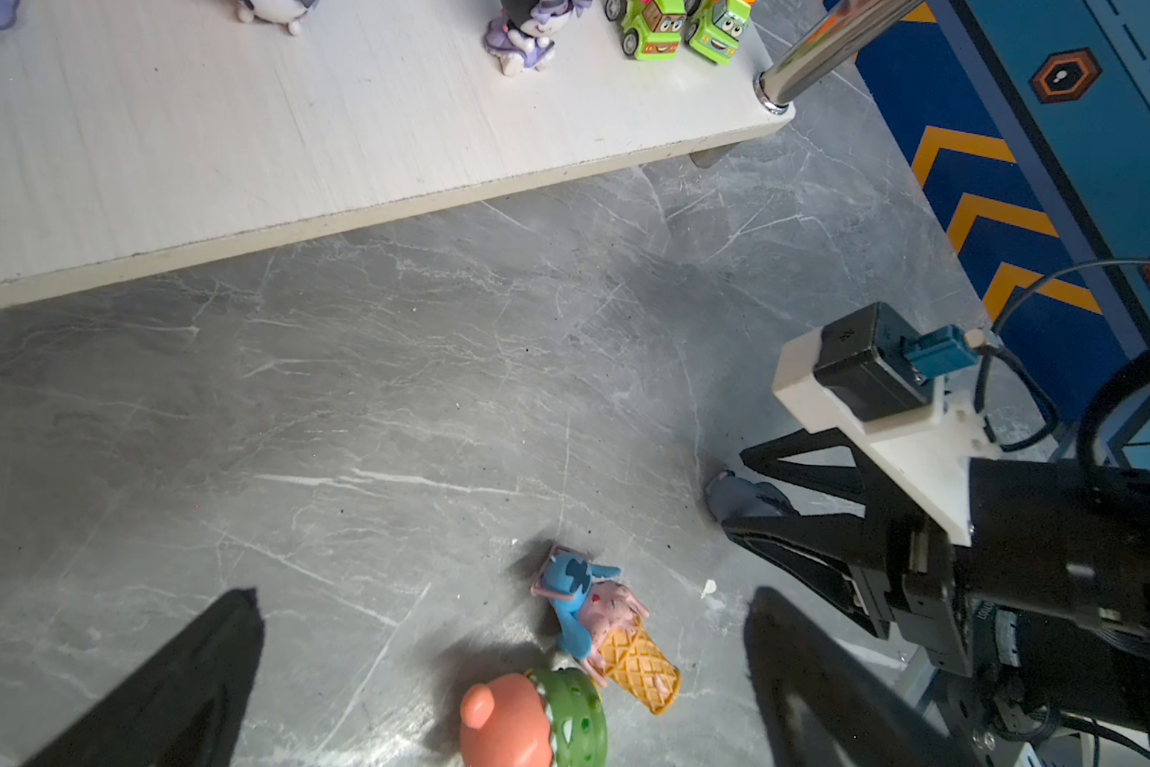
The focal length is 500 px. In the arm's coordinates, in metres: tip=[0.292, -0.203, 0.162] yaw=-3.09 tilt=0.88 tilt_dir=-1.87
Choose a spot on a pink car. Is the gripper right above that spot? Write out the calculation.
Pink car: pixel (649, 4)
Going straight down, the gripper lands at: (367, 565)
Error right in the picture ≈ 0.112 m
Error up in the picture ≈ 0.263 m
Picture right, in the arm's axes = (cos(yaw), sin(yaw)) = (cos(-3.09), sin(-3.09)) = (-0.999, -0.052)
Picture up, in the arm's axes = (-sin(yaw), cos(yaw)) = (0.052, -0.999)
Move = error right · picture right + error up · picture up = 0.112 · (-0.999, -0.052) + 0.263 · (0.052, -0.999) = (-0.098, -0.269) m
Target = tip + move = (0.292, -0.203) + (-0.098, -0.269) = (0.194, -0.472) m
Length of the move = √((-0.098)² + (-0.269)²) = 0.286 m
Lined up (within 0.02 m)? 0.286 ≥ 0.02, so no
